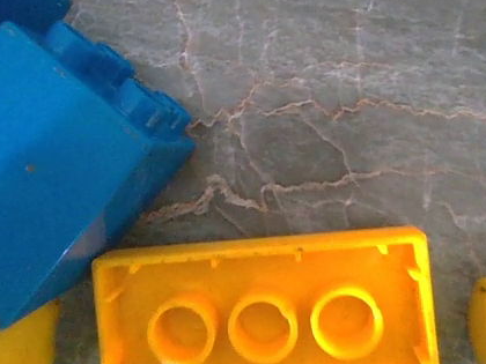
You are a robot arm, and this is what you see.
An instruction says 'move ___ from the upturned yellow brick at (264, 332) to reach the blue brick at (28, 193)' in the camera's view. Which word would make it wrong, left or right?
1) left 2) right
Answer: 2
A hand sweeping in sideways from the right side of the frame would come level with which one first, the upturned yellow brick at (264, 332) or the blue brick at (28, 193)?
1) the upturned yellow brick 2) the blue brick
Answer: 1
